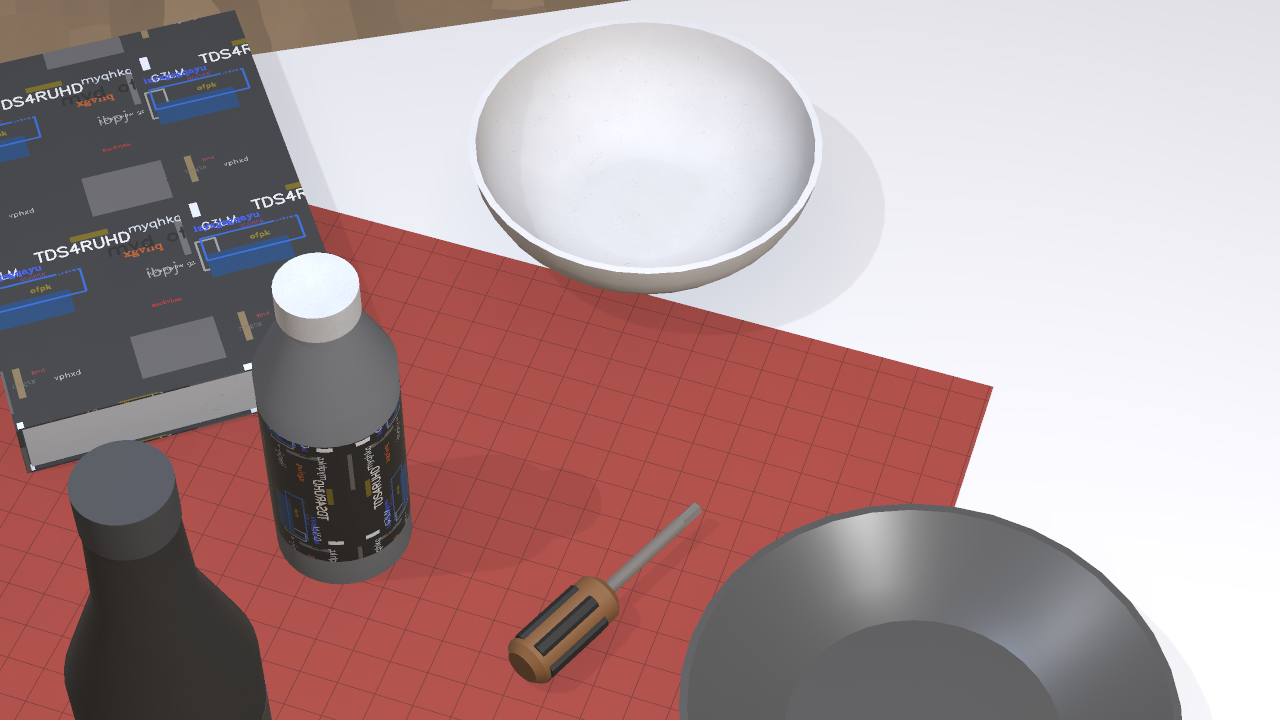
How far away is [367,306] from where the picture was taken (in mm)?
1090

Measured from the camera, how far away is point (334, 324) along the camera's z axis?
904 millimetres

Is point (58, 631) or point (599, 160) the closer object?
point (58, 631)

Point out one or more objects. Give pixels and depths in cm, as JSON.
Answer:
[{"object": "bottle", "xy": [332, 426], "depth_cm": 92.7}, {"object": "bowl", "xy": [645, 153], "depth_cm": 114.2}]

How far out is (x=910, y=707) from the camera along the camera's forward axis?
96.8 cm

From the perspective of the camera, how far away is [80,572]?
100.4 centimetres

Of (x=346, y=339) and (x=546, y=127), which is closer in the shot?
(x=346, y=339)

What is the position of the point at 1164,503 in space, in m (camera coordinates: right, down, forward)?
(0.205, 0.056, 1.034)

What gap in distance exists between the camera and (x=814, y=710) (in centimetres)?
96.6

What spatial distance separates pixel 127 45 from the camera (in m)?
1.145

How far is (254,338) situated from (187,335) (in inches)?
1.04

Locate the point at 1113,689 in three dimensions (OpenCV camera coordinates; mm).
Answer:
(172, 120, 962)

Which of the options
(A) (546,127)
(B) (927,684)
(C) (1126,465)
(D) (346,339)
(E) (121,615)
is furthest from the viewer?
(A) (546,127)

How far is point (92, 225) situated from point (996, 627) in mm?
399

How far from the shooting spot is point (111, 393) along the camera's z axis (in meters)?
1.024

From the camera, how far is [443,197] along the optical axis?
1.130 meters

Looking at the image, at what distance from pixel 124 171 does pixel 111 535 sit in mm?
386

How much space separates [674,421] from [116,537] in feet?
1.162
